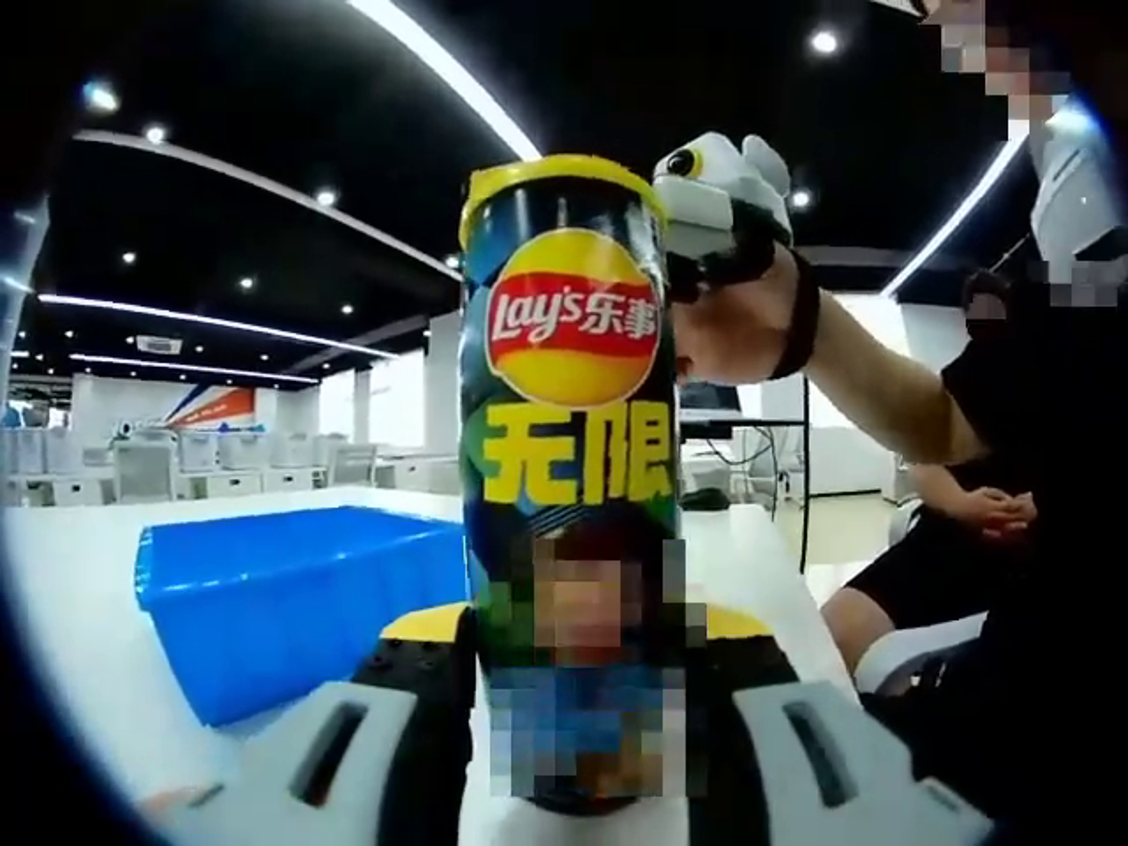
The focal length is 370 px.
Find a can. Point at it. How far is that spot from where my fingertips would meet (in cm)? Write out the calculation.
Where the fingertips would meet: at (568, 572), depth ~ 12.4 cm
Can: at (566, 360), depth ~ 8.5 cm
Forward = object depth - fingertip depth = 8.5 - 12.4 = -3.9 cm
Right of the fingertips ~ 0.0 cm
Down from the fingertips ~ -6.6 cm
Distance = sqrt(forward**2 + right**2 + down**2) = sqrt((-3.9)**2 + 0.0**2 + (-6.6)**2) = 7.7 cm
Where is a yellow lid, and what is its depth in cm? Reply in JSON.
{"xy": [487, 184], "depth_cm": 9.2}
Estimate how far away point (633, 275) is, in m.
0.09
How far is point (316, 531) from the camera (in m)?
0.27
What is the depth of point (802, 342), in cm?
18.3
